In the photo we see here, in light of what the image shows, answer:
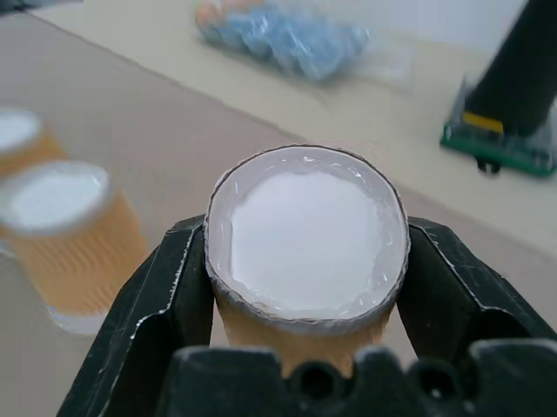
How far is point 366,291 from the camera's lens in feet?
0.238

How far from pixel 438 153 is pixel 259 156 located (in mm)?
315

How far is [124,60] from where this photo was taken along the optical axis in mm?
462

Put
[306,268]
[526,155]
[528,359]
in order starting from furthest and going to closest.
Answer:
[526,155] > [306,268] > [528,359]

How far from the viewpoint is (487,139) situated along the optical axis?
0.347 metres

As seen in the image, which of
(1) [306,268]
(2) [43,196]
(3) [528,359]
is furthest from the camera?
(2) [43,196]

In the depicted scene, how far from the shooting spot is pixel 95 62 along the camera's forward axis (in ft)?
1.480

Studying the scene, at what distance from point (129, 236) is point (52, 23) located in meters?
0.540

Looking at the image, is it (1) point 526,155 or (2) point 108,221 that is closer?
(2) point 108,221

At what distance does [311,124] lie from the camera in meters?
0.377

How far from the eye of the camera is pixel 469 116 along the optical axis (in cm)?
36.3

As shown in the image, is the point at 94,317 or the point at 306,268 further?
the point at 94,317

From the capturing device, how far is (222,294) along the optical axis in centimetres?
7.5

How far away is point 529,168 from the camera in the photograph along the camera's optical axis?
332mm

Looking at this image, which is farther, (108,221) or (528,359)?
(108,221)

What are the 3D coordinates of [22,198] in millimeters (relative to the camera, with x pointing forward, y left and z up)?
(162, 124, 4)

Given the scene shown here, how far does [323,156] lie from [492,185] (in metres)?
0.298

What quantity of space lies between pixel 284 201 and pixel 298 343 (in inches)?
1.38

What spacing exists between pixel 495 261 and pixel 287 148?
9.18 inches

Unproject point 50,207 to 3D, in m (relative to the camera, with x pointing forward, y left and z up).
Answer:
(0.160, 0.108, 0.000)

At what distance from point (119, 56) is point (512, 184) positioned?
501 mm

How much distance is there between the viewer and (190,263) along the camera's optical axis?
7.3 centimetres

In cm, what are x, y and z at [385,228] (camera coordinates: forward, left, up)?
(8.2, -2.5, -0.5)
